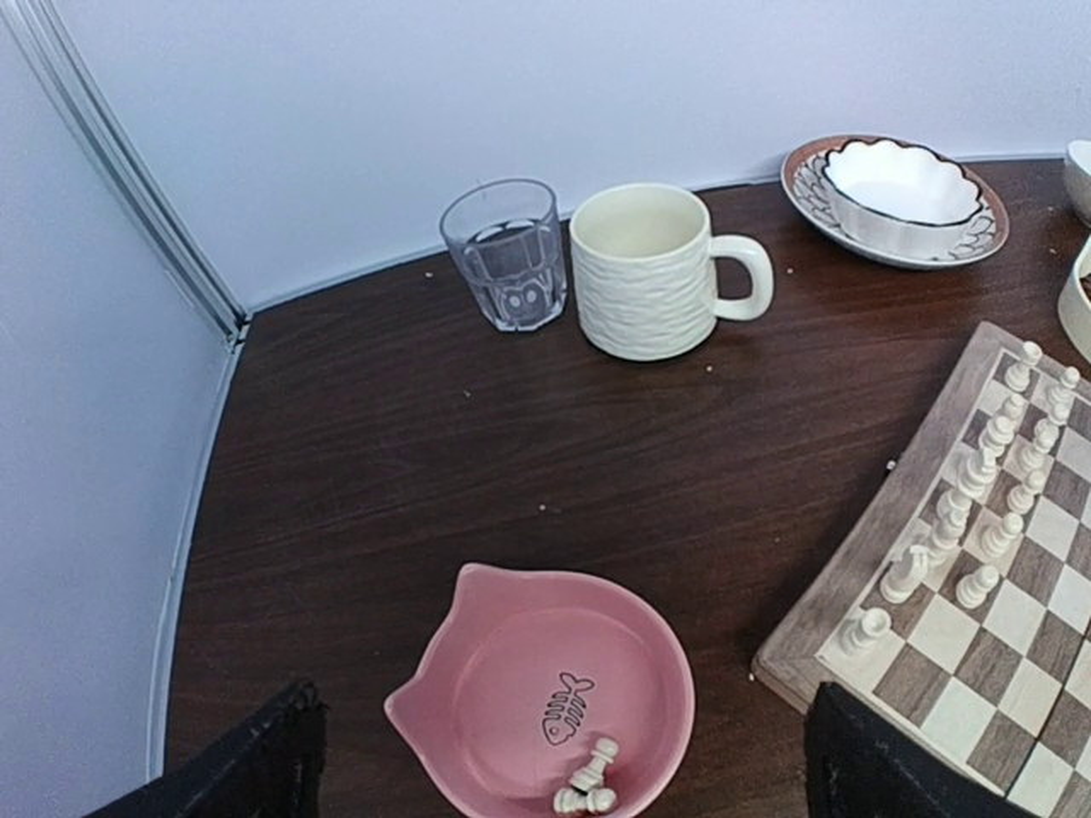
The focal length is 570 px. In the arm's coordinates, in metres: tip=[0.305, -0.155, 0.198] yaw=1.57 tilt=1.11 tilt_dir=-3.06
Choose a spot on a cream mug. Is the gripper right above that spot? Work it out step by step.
Cream mug: pixel (657, 276)
Going straight down, the gripper lands at: (631, 776)
Error right in the picture: about 0.036 m
Error up in the picture: about 0.259 m
Picture right, in the arm's axes = (cos(yaw), sin(yaw)) = (cos(1.57), sin(1.57)) = (0.001, 1.000)
Picture up, in the arm's axes = (-sin(yaw), cos(yaw)) = (-1.000, 0.001)
Move = error right * picture right + error up * picture up = 0.036 * (0.001, 1.000) + 0.259 * (-1.000, 0.001) = (-0.259, 0.036) m
New position = tip + move = (0.305, -0.155) + (-0.259, 0.036) = (0.046, -0.119) m
Distance to move = sqrt((-0.259)^2 + 0.036^2) = 0.261 m
Lined up (within 0.02 m)? 0.261 >= 0.02, so no
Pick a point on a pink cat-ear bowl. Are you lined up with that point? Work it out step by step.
Pink cat-ear bowl: pixel (542, 663)
Going straight down, the gripper lands at: (631, 776)
Error right in the picture: about -0.042 m
Error up in the picture: about 0.059 m
Picture right, in the arm's axes = (cos(yaw), sin(yaw)) = (cos(1.57), sin(1.57)) = (0.001, 1.000)
Picture up, in the arm's axes = (-sin(yaw), cos(yaw)) = (-1.000, 0.001)
Move = error right * picture right + error up * picture up = -0.042 * (0.001, 1.000) + 0.059 * (-1.000, 0.001) = (-0.059, -0.042) m
New position = tip + move = (0.305, -0.155) + (-0.059, -0.042) = (0.246, -0.197) m
Distance to move = sqrt((-0.059)^2 + (-0.042)^2) = 0.072 m
Lined up (within 0.02 m)? 0.072 >= 0.02, so no
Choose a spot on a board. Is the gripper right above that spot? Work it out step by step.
Board: pixel (986, 682)
Going straight down, the gripper lands at: (631, 776)
Error right in the picture: about 0.173 m
Error up in the picture: about 0.015 m
Picture right, in the arm's axes = (cos(yaw), sin(yaw)) = (cos(1.57), sin(1.57)) = (0.001, 1.000)
Picture up, in the arm's axes = (-sin(yaw), cos(yaw)) = (-1.000, 0.001)
Move = error right * picture right + error up * picture up = 0.173 * (0.001, 1.000) + 0.015 * (-1.000, 0.001) = (-0.015, 0.173) m
New position = tip + move = (0.305, -0.155) + (-0.015, 0.173) = (0.290, 0.018) m
Distance to move = sqrt((-0.015)^2 + 0.173^2) = 0.174 m
Lined up (within 0.02 m)? 0.174 >= 0.02, so no
